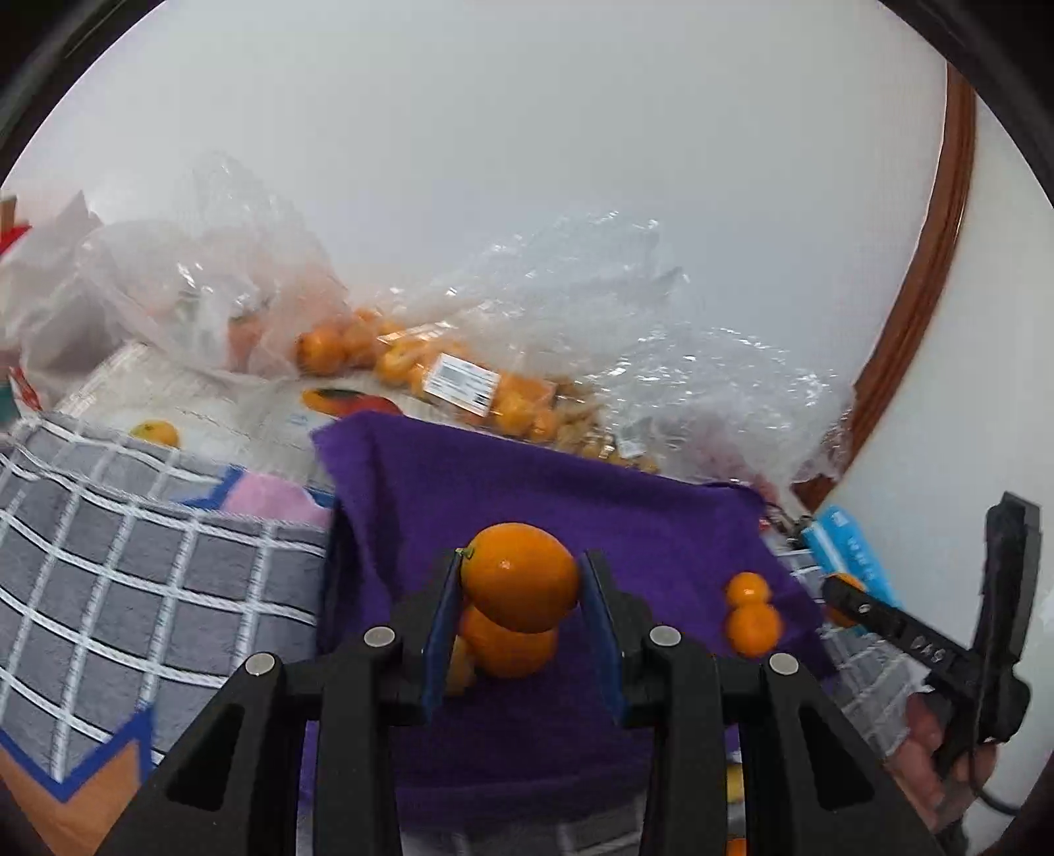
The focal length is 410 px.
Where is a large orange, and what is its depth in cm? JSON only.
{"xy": [518, 575], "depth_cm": 10.5}
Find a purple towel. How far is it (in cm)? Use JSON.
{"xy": [532, 747], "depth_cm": 14.1}
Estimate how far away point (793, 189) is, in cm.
33.2
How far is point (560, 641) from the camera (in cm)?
19.4
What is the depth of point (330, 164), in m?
0.28
